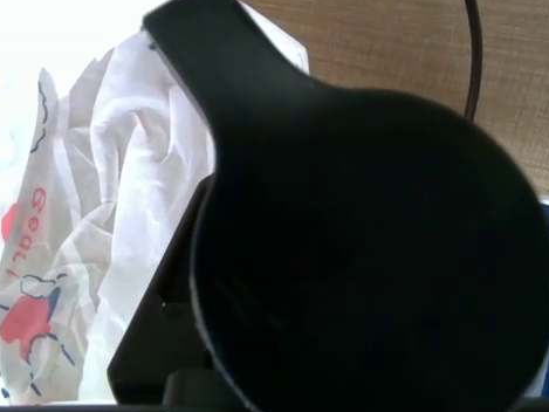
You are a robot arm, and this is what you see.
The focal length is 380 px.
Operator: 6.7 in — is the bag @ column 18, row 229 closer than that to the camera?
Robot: no
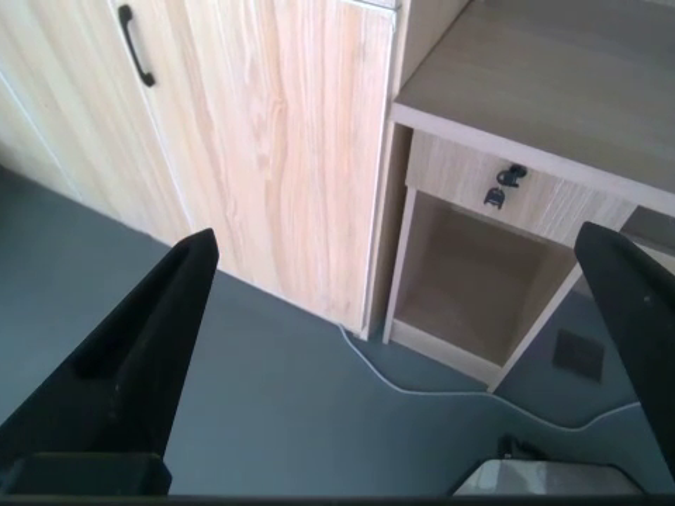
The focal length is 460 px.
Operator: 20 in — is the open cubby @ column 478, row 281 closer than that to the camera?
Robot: no
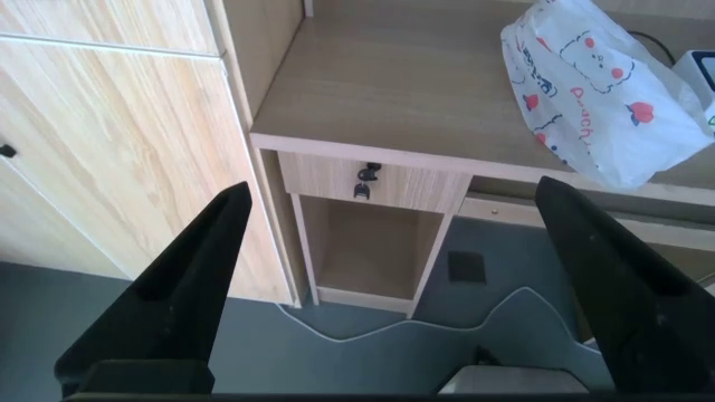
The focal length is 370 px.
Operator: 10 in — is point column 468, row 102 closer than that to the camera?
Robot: no
